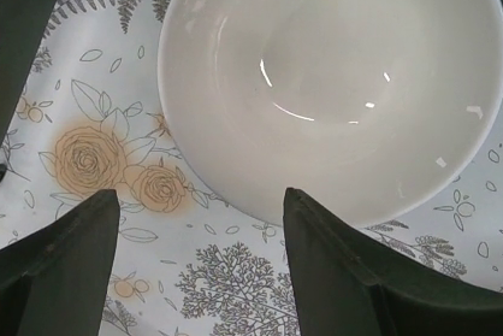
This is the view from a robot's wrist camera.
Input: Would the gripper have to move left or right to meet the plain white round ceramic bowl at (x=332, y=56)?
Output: right
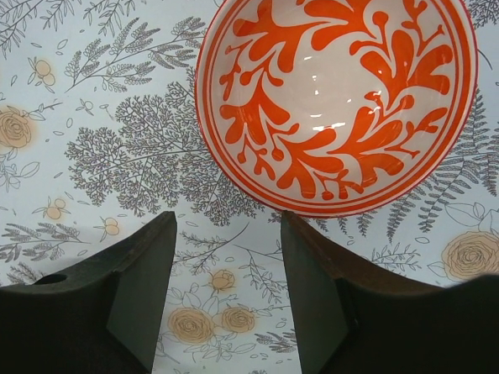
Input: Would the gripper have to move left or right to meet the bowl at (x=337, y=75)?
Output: right
